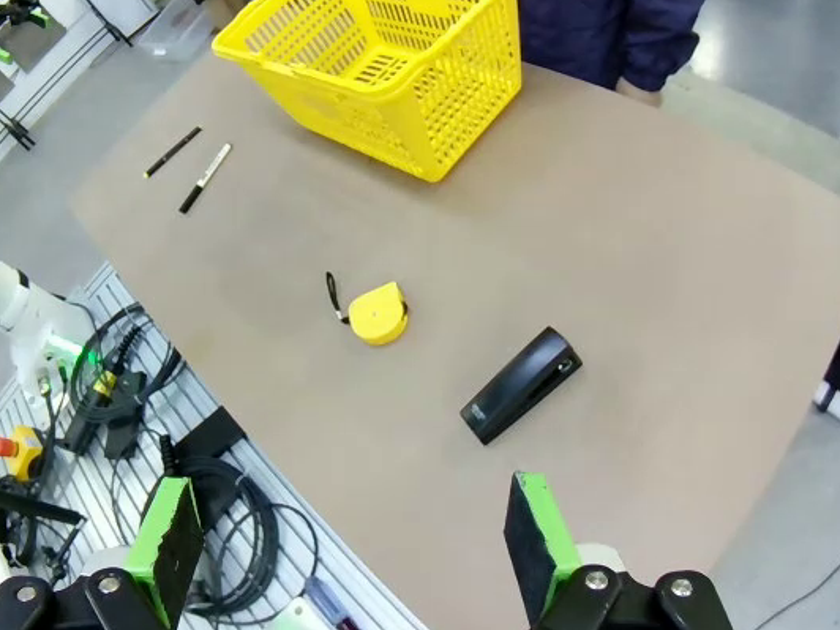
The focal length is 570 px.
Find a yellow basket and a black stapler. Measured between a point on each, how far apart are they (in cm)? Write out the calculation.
Yellow basket: pixel (384, 43), depth ≈ 82.5 cm
Black stapler: pixel (550, 359), depth ≈ 46.4 cm
Gap across the image ≈ 46.8 cm
Depth gap = 82.5 − 46.4 = 36.1 cm
Straight-line distance = √(gap across the image² + depth gap²) = √(46.8² + 36.1²) = 59.1 cm
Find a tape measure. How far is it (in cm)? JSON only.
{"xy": [378, 315], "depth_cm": 59.2}
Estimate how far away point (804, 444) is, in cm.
101.7
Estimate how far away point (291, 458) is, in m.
0.581
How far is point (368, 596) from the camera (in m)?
0.613
